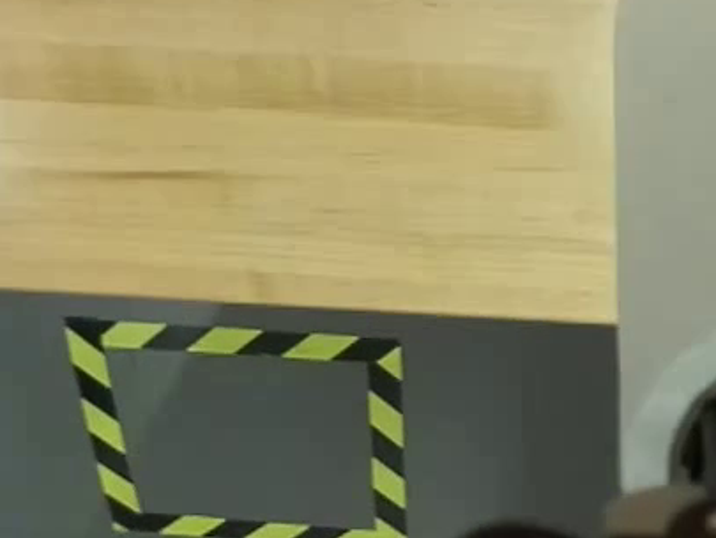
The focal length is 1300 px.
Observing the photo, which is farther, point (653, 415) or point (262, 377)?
point (262, 377)

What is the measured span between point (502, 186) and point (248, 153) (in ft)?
0.34

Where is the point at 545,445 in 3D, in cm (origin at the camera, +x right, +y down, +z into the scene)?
(28.7, 27.2, 197.7)

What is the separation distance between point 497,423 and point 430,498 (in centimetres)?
19.9

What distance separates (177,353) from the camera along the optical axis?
6.547 ft

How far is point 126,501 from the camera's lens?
2210 mm

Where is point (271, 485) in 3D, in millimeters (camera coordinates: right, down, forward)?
(-133, 347, 2122)

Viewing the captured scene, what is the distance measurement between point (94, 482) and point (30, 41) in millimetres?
1765

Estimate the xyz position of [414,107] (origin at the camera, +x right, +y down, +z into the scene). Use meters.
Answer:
(0.023, -0.063, 0.511)

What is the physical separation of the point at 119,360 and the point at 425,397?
45.4 centimetres

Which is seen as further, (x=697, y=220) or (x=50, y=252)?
(x=50, y=252)

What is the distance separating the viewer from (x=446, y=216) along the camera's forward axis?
0.54m

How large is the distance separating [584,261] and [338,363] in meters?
1.42

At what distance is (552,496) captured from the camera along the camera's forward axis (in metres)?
2.04

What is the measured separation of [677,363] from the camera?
0.496ft

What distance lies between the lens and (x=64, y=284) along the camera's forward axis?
0.60 metres

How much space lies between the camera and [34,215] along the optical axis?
0.58 meters

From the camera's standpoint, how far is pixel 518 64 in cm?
49.1

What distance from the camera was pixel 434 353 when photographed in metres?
1.91

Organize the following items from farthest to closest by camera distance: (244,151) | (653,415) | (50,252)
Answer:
(50,252) → (244,151) → (653,415)

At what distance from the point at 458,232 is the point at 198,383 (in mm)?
1515

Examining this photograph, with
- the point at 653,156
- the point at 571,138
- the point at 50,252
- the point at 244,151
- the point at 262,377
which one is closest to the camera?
the point at 653,156

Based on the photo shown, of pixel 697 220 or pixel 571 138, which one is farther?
pixel 571 138
